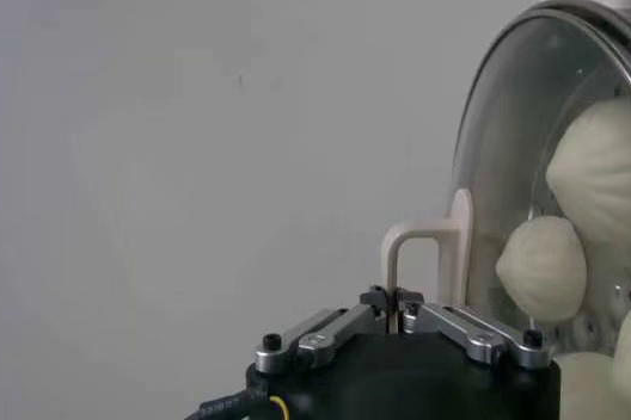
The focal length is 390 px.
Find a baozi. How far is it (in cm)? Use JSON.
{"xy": [541, 261], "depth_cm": 26.5}
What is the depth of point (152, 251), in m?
0.528
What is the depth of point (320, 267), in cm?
53.6
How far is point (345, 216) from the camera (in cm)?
52.7
